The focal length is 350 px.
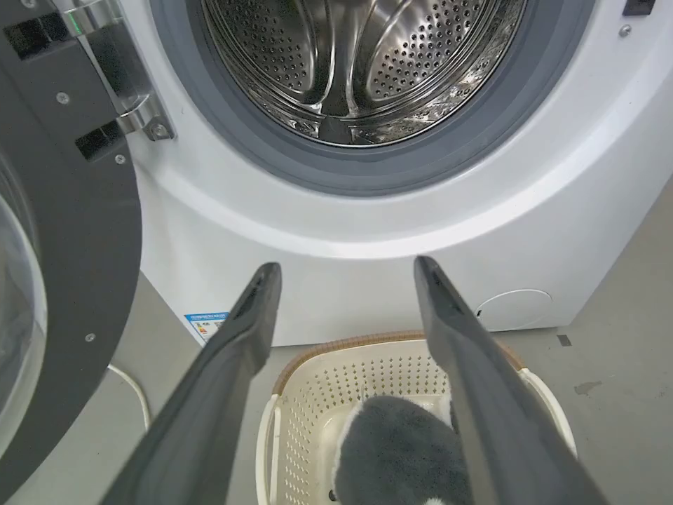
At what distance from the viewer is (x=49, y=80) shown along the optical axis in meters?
0.219

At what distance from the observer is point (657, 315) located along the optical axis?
0.566 meters

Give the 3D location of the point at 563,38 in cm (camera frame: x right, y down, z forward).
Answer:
(18.2, -17.2, 26.0)

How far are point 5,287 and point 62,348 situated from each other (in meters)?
0.063

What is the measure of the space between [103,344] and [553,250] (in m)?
0.491

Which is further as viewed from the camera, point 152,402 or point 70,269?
point 152,402

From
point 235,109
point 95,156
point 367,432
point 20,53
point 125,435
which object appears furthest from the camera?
point 125,435

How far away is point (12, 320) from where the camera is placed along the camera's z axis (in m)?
0.254

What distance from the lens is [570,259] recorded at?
0.422 meters

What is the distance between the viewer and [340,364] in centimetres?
44.2

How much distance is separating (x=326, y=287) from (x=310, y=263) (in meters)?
0.051

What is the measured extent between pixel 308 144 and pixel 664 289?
0.694 meters

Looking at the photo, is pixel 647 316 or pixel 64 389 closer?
pixel 64 389

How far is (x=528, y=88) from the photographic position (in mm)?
291

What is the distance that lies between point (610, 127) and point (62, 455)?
33.26 inches

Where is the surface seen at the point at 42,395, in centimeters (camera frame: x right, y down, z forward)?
(-23.1, 11.2, 26.8)

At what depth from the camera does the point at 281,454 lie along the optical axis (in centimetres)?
38.3

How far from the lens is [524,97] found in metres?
0.297

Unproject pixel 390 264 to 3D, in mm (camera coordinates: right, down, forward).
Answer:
(66, 15, 426)

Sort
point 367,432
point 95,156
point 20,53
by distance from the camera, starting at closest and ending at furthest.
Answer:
point 20,53 → point 95,156 → point 367,432

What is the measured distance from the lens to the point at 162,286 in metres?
0.460

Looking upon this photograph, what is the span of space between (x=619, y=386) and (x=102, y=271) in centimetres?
68.6
